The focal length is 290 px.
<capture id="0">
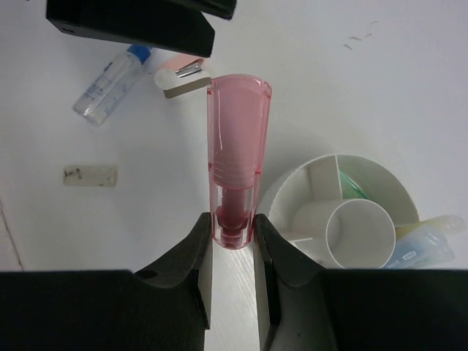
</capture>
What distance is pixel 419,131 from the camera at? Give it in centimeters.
roughly 38.3 centimeters
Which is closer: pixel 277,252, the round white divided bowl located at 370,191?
pixel 277,252
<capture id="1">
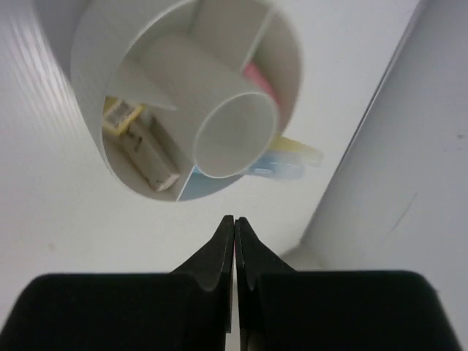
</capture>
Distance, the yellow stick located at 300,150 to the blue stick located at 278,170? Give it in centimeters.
roughly 2.3 centimeters
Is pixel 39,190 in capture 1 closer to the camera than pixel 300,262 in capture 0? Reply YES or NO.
NO
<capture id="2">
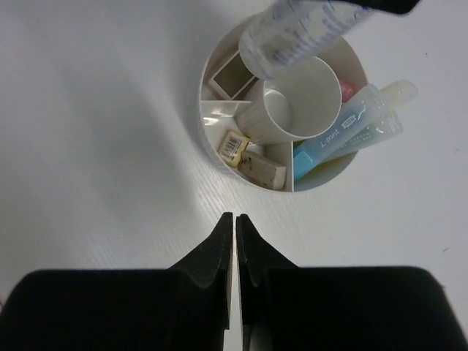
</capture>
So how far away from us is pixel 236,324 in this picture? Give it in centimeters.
roughly 33.0 centimeters
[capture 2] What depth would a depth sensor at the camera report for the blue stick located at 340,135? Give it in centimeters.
roughly 22.2 centimeters
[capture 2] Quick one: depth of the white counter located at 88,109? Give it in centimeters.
roughly 28.6 centimeters
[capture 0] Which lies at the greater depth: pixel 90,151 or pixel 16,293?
pixel 90,151
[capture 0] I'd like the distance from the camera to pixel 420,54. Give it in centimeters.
roughly 39.6 centimeters
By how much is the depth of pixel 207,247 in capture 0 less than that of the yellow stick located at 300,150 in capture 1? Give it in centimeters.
10.8 centimeters
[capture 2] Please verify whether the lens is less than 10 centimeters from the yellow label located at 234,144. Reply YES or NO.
NO
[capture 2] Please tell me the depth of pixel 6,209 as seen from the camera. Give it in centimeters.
roughly 27.5 centimeters
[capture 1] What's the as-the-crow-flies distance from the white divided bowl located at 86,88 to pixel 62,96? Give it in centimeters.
roughly 7.1 centimeters
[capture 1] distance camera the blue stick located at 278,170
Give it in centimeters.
roughly 20.9 centimeters
